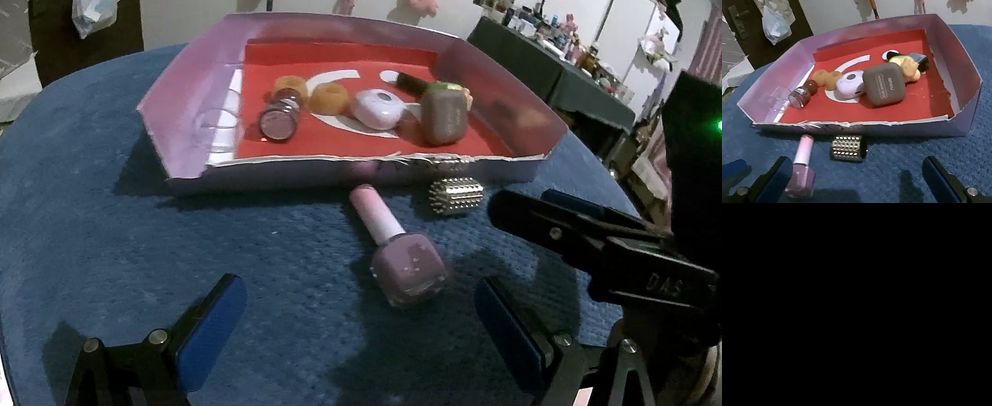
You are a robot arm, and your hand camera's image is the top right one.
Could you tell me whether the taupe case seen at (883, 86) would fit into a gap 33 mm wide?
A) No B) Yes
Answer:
A
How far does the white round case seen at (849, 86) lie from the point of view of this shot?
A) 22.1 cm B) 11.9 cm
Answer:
A
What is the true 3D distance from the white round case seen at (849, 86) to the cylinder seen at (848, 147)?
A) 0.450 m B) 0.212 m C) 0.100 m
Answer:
C
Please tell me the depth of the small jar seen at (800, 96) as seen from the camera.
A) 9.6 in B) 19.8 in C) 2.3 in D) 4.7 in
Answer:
A
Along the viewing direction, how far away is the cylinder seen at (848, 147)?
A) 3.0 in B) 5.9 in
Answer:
B
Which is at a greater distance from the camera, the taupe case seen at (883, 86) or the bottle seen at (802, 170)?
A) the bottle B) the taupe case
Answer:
B
